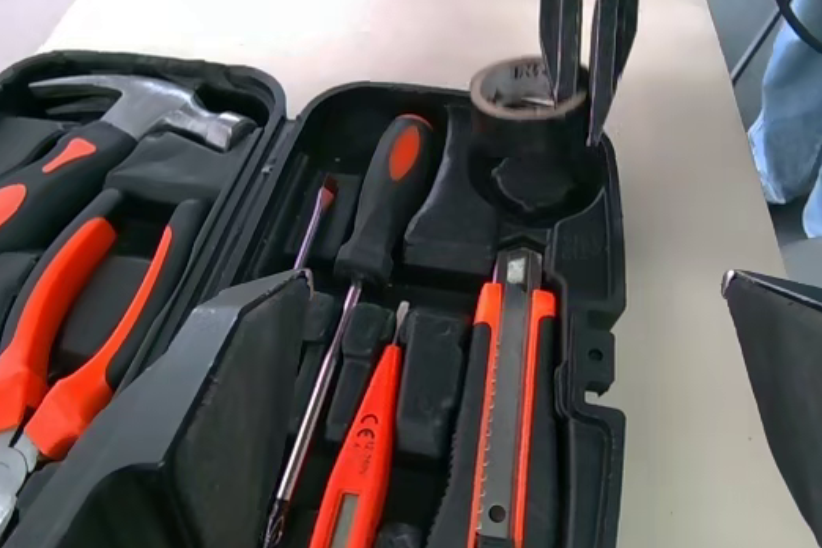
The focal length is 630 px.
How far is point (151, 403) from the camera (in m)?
0.06
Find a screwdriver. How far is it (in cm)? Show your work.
Location: (342, 540)
Edge pixels: (339, 455), (389, 470)
Size in pixels = sqrt((389 - 339)^2 + (470 - 455)^2) = 52 px
True size ≈ 1.6 cm
Distance = focal length * true size / size in pixels = 630 * 1.6 / 52 = 19.4 cm
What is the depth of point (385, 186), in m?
0.25
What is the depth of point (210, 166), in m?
0.26
